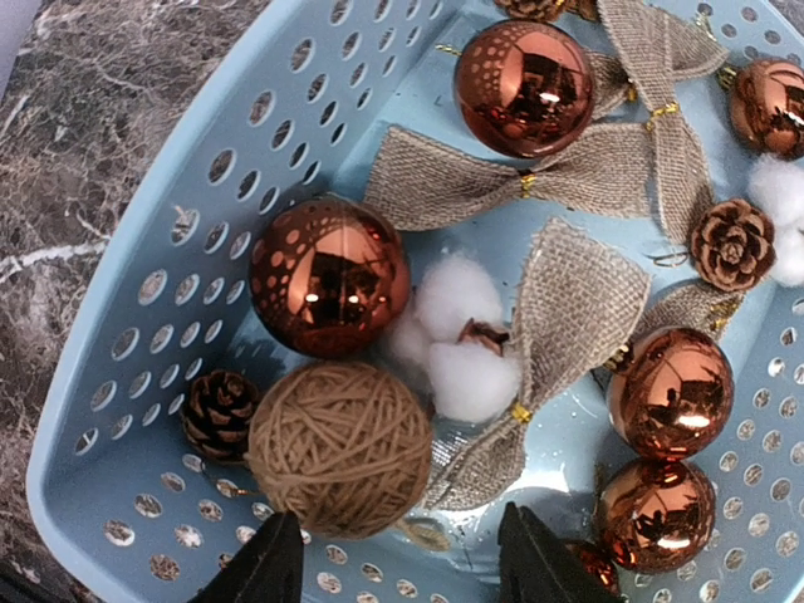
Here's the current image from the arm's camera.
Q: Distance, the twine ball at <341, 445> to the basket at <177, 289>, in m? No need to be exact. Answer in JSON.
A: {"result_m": 0.06}
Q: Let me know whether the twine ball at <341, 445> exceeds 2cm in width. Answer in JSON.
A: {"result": true}
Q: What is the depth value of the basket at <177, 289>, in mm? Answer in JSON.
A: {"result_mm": 103}
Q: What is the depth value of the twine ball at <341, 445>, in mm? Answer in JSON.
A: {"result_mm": 103}
